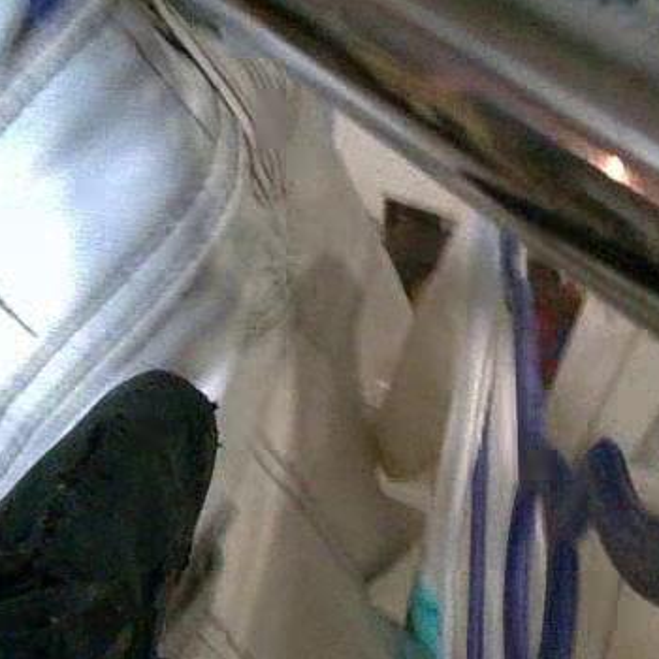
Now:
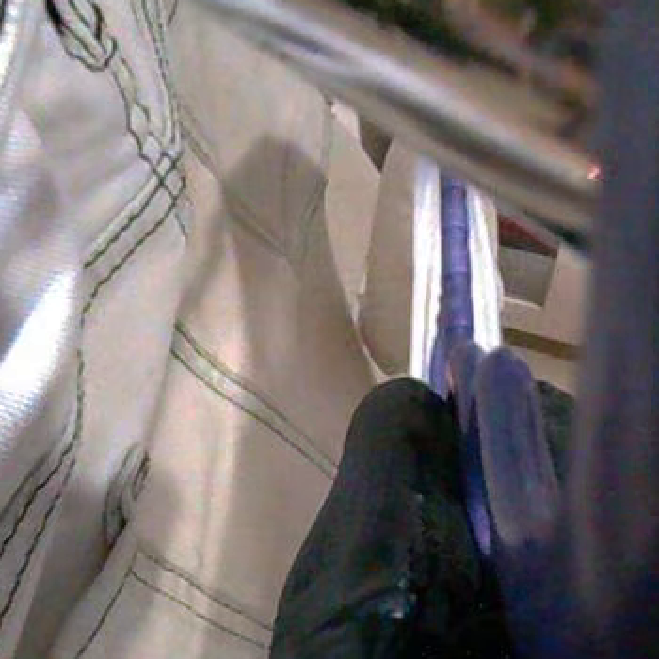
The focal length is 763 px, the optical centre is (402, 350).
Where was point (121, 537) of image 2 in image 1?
[215, 578]
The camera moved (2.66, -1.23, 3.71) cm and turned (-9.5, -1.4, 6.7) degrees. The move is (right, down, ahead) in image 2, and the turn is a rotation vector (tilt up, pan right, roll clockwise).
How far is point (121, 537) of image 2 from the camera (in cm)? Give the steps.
Match in image 1: (215, 578)
Lens distortion: small
Without the rotation = (215, 578) rotated by (9.5, 1.4, -6.7) degrees = (261, 463)
Shift in x = 261 - 121 = 140 px
Pixels from centre = 261 - 402 = -141 px
Depth = (focal length · move right - pixels from centre · move ahead) / shift = (763 · 2.66 - (-141) · 3.71) / 140 = (2029.58 - (-523.11)) / 140 = 2552.69 / 140 = 18.2 cm
